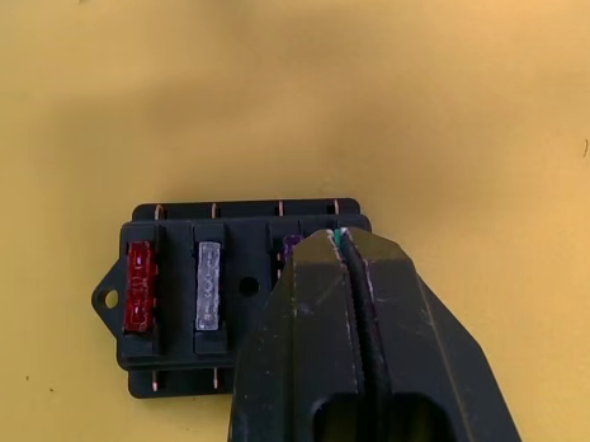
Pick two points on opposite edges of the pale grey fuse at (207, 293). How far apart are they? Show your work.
Real size ~ 2.2 cm
Opposite edges: (207, 329), (209, 242)
Size in the image = sqrt((209 - 207)**2 + (329 - 242)**2) = 87 px
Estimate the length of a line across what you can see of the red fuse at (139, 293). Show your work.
Real size ~ 2.2 cm
Opposite edges: (137, 332), (142, 242)
Size in the image = sqrt((142 - 137)**2 + (332 - 242)**2) = 90 px
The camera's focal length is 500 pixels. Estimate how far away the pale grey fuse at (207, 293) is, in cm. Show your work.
Distance from the camera = focal length * real size / size in the image = 500 * 2.2 / 87 = 12.6 cm
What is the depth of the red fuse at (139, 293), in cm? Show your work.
Distance from the camera = focal length * real size / size in the image = 500 * 2.2 / 90 = 12.2 cm
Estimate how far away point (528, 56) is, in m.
0.153
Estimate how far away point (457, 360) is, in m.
0.064
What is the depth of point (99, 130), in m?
0.152
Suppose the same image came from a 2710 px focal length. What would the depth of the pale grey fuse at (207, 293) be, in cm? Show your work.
Distance from the camera = focal length * real size / size in the image = 2710 * 2.2 / 87 = 68.5 cm
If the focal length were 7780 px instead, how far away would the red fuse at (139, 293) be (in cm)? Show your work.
Distance from the camera = focal length * real size / size in the image = 7780 * 2.2 / 90 = 190.2 cm
